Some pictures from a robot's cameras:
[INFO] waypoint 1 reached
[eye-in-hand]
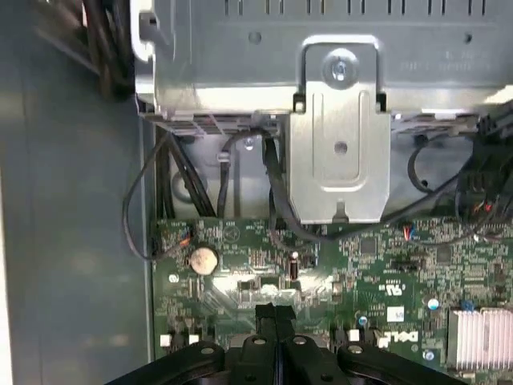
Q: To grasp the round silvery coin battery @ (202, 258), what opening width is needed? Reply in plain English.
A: Roughly 0.8in.
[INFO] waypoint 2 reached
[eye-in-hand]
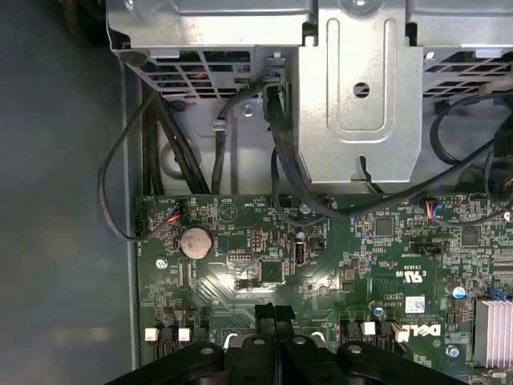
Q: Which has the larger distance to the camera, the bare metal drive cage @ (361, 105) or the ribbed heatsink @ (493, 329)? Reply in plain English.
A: My answer is the ribbed heatsink.
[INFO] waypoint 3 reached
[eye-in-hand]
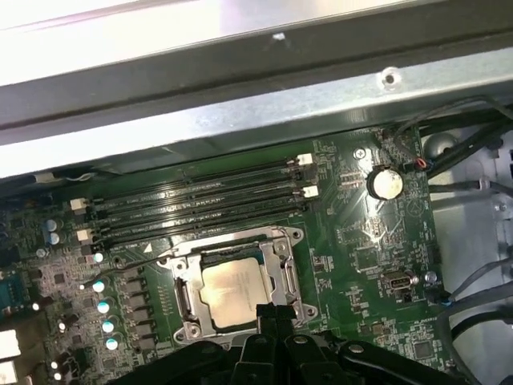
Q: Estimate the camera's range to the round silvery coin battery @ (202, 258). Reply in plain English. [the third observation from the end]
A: Depth: 9.2in.
